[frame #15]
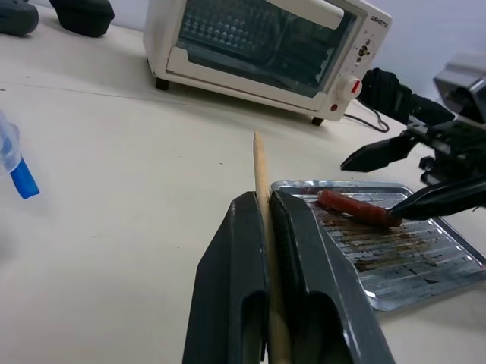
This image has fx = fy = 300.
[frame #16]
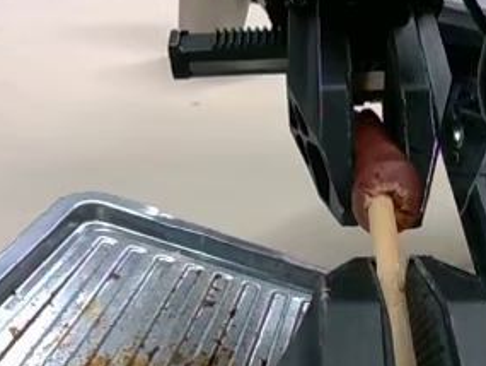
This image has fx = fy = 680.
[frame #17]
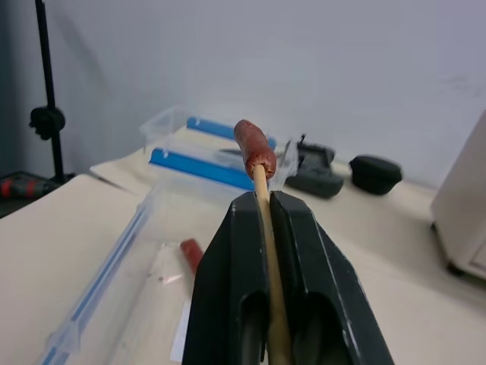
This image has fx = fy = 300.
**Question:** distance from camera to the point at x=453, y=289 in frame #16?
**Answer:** About 8 centimeters

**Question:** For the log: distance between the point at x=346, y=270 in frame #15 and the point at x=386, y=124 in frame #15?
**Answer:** About 85 centimeters

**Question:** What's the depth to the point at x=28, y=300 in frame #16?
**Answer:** About 25 centimeters

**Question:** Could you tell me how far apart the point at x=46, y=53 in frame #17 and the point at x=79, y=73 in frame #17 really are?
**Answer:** About 8 centimeters

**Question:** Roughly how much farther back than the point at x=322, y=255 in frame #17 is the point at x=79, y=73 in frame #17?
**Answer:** About 74 centimeters

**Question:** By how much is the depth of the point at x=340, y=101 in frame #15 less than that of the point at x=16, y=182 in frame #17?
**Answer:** 24 centimeters

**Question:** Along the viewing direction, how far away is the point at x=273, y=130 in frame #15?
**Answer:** About 45 centimeters

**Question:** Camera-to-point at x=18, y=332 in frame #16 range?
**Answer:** About 23 centimeters

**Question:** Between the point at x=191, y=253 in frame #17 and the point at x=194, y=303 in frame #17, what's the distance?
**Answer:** About 21 centimeters

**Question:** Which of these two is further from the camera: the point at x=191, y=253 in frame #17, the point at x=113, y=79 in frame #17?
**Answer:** The point at x=113, y=79 in frame #17

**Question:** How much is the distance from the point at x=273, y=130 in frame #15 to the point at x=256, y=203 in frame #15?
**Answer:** About 37 centimeters

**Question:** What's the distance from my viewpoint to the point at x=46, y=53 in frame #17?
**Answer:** About 74 centimeters

